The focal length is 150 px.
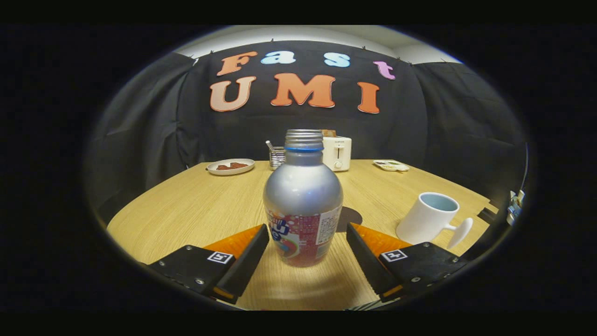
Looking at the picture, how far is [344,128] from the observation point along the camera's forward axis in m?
0.743

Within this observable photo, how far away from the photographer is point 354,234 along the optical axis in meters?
0.121

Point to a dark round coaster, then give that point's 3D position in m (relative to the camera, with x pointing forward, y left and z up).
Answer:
[350,217], at (0.250, -0.085, -0.088)

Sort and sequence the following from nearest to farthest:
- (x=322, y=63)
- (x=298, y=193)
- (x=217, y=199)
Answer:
1. (x=298, y=193)
2. (x=217, y=199)
3. (x=322, y=63)

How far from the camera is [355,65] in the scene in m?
0.602

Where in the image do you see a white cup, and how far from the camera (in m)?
(428, 218), 0.129 m

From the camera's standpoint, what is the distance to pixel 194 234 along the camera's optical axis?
18.5 centimetres

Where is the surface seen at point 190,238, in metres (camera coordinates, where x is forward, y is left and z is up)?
(0.174, 0.178, -0.117)

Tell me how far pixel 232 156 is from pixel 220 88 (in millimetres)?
459

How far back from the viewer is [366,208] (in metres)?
0.282

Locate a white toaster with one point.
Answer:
(337, 152)

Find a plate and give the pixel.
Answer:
(231, 166)

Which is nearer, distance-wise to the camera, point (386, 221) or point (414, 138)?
point (386, 221)

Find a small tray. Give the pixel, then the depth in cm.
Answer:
[391, 165], 58.8 cm

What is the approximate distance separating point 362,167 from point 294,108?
0.461 m

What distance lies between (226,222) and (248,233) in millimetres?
144

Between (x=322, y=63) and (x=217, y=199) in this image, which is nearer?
(x=217, y=199)

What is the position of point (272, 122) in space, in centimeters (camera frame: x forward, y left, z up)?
(72.4, 14.9, 29.7)

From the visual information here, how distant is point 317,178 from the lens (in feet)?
0.352

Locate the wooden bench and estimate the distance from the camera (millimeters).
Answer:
(186,210), 255 millimeters

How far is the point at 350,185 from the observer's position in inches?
16.36

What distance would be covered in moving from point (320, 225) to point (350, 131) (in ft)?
2.443

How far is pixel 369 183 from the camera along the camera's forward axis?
425 millimetres
